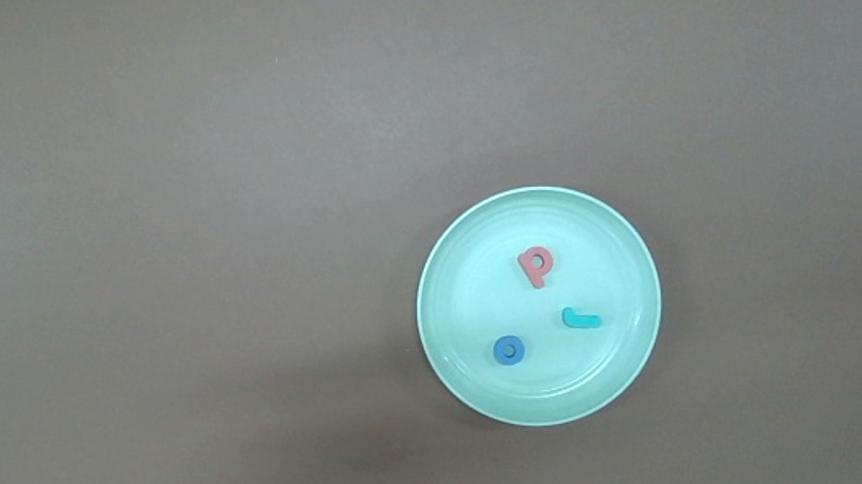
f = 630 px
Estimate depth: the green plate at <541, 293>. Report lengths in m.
0.531 meters

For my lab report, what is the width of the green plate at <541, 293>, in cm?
19.5 centimeters

